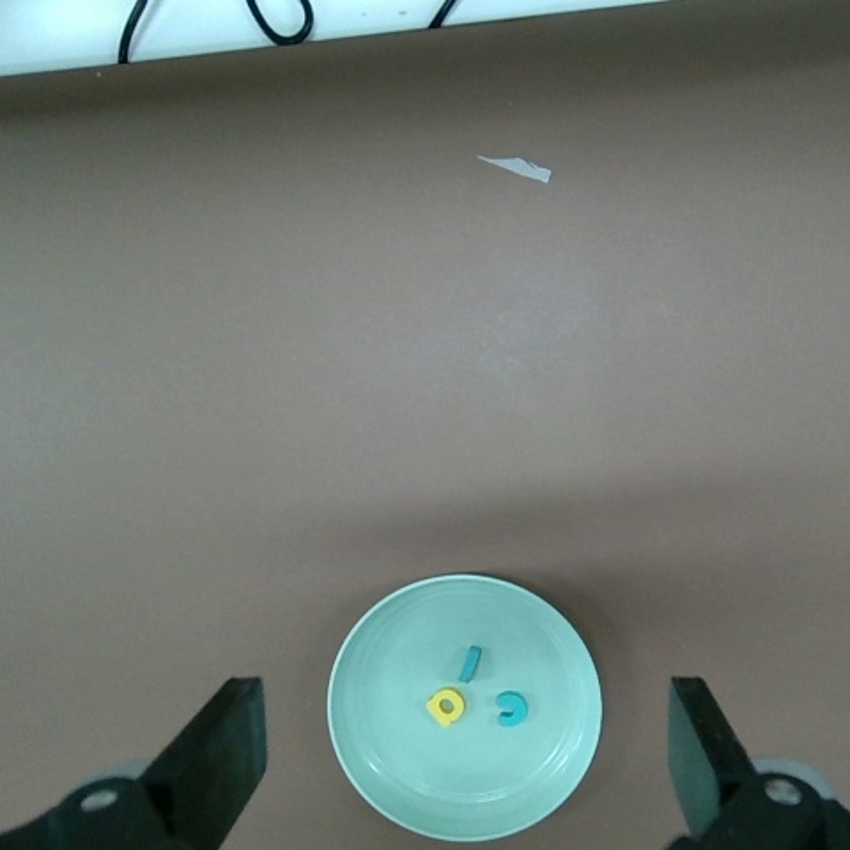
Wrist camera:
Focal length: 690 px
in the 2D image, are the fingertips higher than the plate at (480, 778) Yes.
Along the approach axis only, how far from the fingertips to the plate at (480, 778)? About 332 mm.
